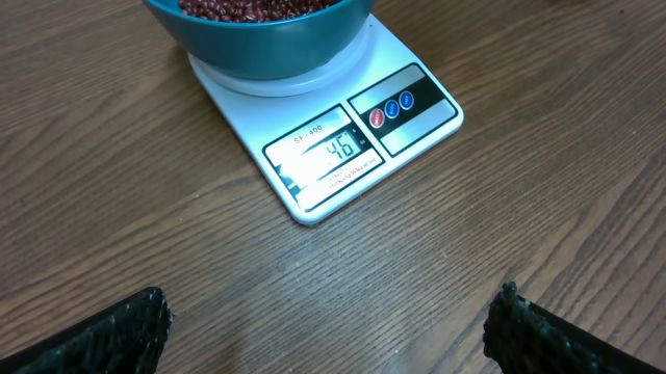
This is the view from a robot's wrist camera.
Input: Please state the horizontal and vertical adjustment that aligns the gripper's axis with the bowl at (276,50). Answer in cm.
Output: You'd move 3.2 cm left and 5.9 cm up.
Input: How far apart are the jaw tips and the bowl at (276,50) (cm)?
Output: That's about 14.6 cm.
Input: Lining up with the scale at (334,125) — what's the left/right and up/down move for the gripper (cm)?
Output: About 0.1 cm right and 0.6 cm up.
